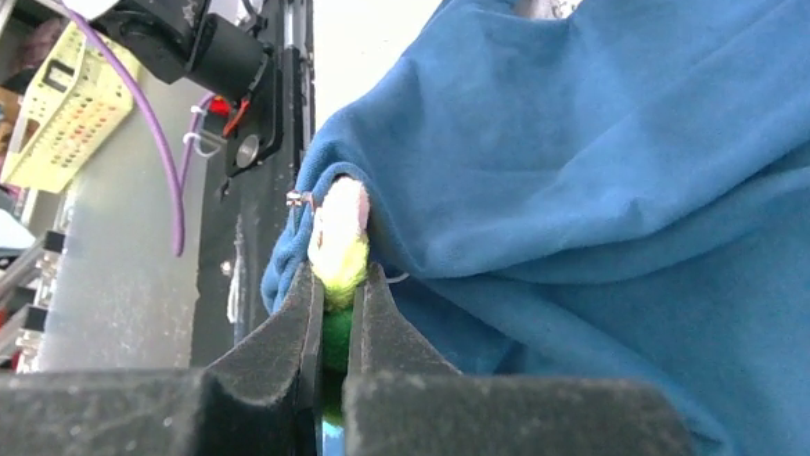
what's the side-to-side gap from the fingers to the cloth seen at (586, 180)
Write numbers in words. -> eighty-nine millimetres to the right
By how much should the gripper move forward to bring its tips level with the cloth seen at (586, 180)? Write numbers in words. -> fifty-nine millimetres
